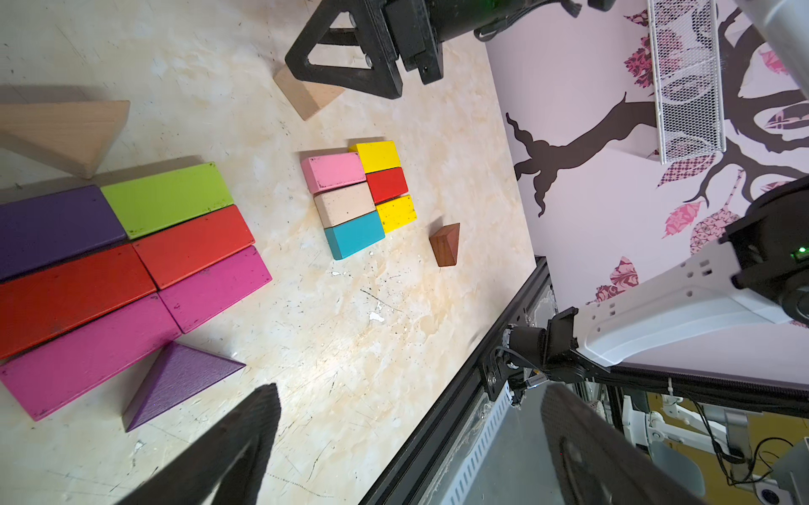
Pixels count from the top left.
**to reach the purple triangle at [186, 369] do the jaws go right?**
no

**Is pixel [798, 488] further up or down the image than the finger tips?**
down

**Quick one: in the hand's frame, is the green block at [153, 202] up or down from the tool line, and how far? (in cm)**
up 3.2 cm

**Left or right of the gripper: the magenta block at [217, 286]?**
left

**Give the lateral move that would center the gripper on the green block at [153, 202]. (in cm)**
left 15.1 cm

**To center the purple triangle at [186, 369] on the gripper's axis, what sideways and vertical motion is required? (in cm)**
left 12.4 cm and down 4.3 cm

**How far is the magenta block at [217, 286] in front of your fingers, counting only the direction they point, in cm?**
9.2 cm

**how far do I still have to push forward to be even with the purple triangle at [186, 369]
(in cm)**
4.9 cm

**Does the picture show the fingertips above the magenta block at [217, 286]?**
no

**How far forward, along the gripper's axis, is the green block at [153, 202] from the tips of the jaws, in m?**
0.098 m

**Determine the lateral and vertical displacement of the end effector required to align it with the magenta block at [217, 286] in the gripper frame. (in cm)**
left 12.6 cm and down 2.1 cm

